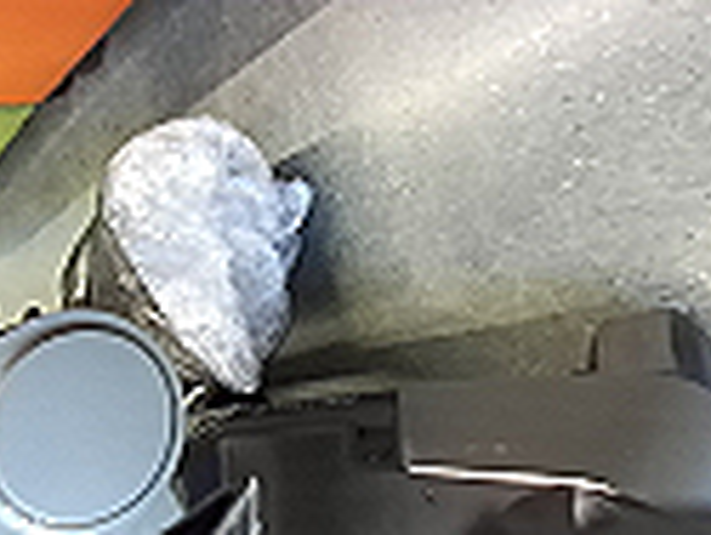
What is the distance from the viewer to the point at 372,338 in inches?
25.76

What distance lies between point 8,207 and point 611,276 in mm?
1335

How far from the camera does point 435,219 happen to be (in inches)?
22.51

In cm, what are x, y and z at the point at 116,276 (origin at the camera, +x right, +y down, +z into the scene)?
(-23.9, 0.9, 51.0)

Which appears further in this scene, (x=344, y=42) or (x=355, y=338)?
(x=355, y=338)

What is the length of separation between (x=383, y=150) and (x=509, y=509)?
1.358ft

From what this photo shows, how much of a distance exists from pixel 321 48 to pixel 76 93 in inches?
22.90

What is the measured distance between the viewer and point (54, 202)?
1092mm

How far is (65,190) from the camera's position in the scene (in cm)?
105.3

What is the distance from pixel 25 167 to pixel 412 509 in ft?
3.90

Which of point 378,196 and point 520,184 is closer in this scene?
point 520,184

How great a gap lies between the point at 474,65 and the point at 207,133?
0.28 meters

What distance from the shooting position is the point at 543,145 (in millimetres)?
492

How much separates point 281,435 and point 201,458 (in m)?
0.10

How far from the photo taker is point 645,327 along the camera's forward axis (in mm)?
392

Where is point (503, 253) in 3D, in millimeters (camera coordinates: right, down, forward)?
(152, -15, 535)

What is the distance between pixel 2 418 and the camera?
25.6 centimetres

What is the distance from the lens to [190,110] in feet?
2.51

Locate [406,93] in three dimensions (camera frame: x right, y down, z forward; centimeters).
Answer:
(5.6, -19.0, 56.3)

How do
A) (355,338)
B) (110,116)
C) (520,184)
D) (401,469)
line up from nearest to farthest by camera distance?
(401,469), (520,184), (355,338), (110,116)

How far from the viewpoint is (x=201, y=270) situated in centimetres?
50.2

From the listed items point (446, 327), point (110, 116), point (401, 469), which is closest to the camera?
point (401, 469)
